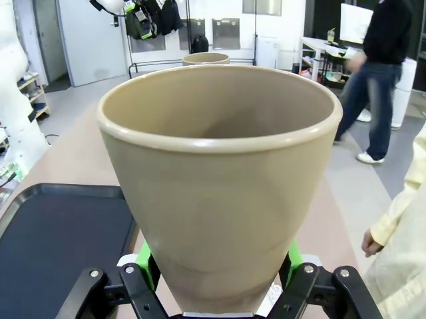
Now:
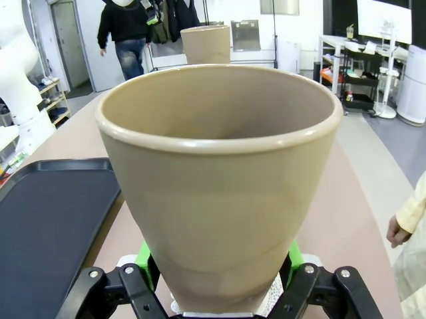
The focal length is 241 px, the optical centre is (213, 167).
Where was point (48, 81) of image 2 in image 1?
[28, 76]
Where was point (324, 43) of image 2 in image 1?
[304, 45]
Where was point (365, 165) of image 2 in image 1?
[340, 168]
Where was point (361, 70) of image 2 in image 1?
[340, 74]
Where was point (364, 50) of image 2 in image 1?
[344, 55]
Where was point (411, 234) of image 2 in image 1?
[383, 246]
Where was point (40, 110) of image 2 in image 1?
[30, 121]
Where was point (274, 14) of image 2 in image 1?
[256, 14]
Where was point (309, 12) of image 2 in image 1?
[291, 14]
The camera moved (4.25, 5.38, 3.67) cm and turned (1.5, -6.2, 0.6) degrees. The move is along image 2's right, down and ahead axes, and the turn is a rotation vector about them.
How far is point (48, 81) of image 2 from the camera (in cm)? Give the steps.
In image 1: (28, 76)
Lens distortion: too large to triangulate
Estimated depth ≈ 259.4 cm
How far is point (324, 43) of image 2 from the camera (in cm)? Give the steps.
In image 1: (304, 45)
Lens distortion: too large to triangulate
Estimated depth ≈ 277.4 cm
